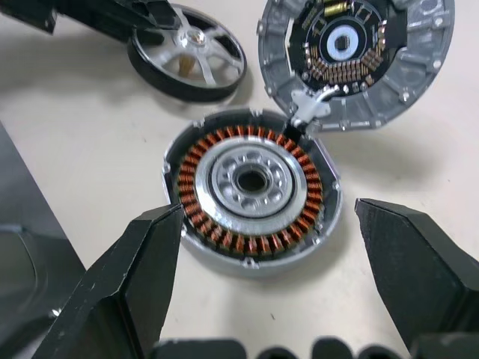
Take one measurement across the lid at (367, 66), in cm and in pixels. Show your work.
Actual size: about 8.8 cm
Edge pixels: (260, 66), (441, 66)
Size in the image = 441 - 260 = 181 px
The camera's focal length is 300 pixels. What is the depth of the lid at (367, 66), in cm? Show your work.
Depth = focal length * actual size / size in the image = 300 * 8.8 / 181 = 14.6 cm
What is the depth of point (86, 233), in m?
0.16
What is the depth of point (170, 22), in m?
0.19
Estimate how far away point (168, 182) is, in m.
0.15
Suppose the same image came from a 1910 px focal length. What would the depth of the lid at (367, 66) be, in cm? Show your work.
Depth = focal length * actual size / size in the image = 1910 * 8.8 / 181 = 92.9 cm
